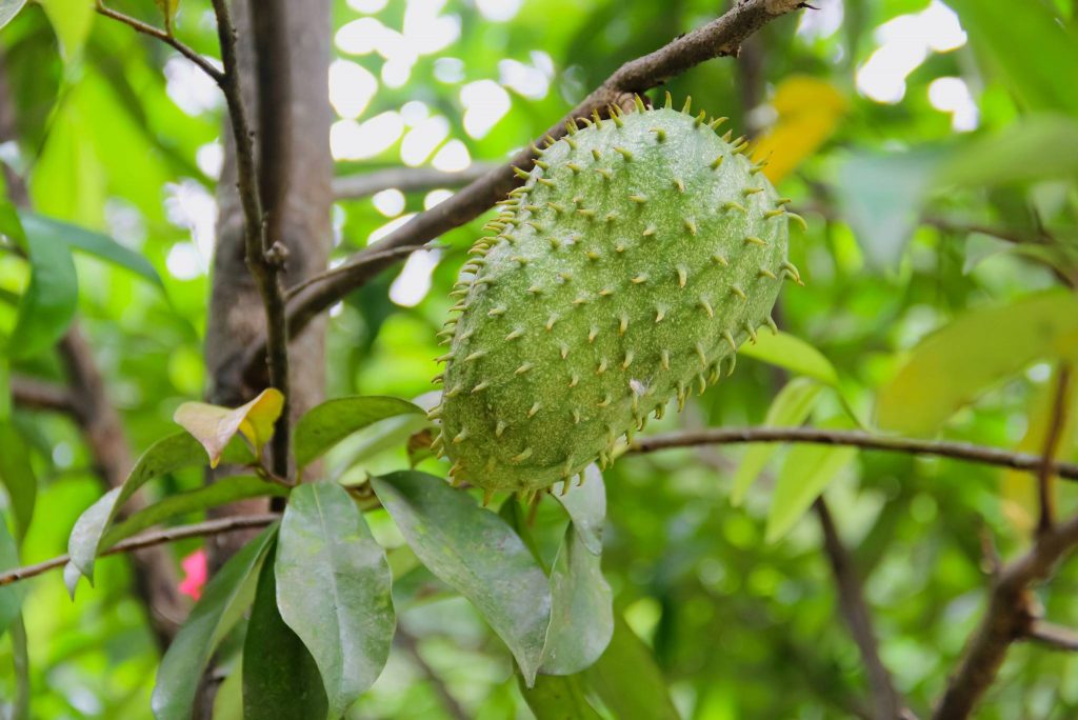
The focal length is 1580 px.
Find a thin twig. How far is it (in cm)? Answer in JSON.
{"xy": [1052, 448], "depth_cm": 73.7}
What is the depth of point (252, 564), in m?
0.770
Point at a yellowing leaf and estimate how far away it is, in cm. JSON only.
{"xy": [231, 422], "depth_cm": 71.4}
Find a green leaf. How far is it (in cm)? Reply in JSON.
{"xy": [475, 557], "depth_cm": 73.3}
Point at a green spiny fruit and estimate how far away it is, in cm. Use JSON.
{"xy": [606, 296], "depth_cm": 72.0}
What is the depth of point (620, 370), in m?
0.723
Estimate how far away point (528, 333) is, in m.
0.717
